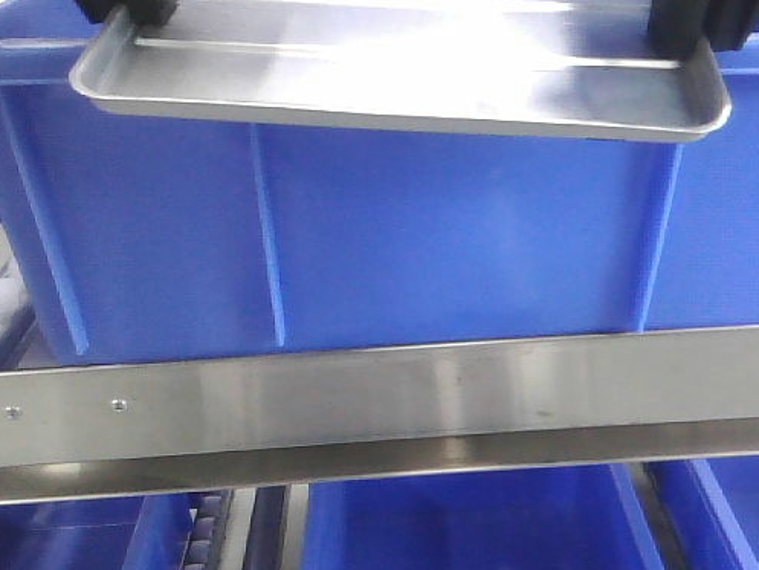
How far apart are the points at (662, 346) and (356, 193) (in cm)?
19.2
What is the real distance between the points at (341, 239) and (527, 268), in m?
0.096
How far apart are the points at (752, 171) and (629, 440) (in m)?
0.191
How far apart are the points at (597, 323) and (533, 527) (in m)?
0.638
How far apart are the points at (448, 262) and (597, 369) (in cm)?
11.2
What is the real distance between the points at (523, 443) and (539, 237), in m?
0.161
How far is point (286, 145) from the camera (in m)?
0.341
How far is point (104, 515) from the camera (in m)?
0.969
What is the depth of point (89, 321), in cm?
38.4
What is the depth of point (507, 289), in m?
0.392
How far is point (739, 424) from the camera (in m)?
0.492
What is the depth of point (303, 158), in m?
0.345
